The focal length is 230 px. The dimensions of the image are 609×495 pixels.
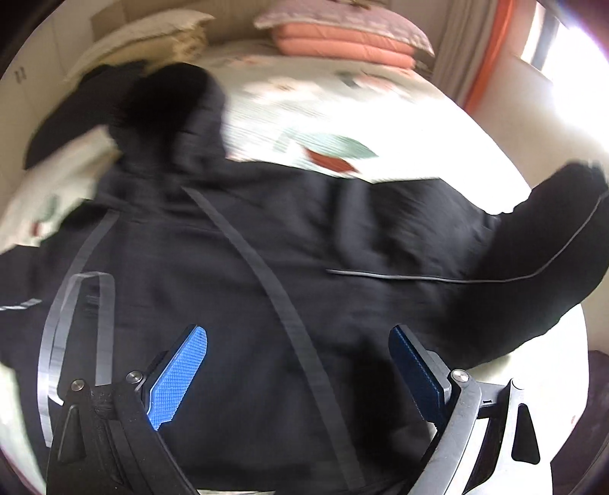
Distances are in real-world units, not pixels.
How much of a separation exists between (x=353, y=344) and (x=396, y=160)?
281 millimetres

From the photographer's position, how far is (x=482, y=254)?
0.693 feet

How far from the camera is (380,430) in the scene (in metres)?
0.133

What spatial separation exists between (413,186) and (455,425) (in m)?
0.240

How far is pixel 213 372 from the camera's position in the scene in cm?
15.6

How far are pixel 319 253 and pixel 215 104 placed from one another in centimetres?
25.1

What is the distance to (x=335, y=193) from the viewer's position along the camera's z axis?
0.791 feet

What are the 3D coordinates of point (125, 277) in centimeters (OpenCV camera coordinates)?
(-17.3, 1.8, 18.4)

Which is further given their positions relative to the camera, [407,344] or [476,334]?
[476,334]

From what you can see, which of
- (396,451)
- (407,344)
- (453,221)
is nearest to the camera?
(407,344)

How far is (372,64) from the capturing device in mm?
634

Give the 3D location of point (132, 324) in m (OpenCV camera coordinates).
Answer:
(-0.152, 0.059, 0.165)

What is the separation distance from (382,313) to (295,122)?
1.089 ft

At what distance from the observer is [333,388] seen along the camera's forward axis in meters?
0.152

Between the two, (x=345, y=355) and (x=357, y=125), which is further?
(x=357, y=125)

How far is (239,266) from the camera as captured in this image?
19.8 centimetres

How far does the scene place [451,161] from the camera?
1.096 ft

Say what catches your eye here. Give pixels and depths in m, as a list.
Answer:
- large black jacket (266, 266): 0.198 m
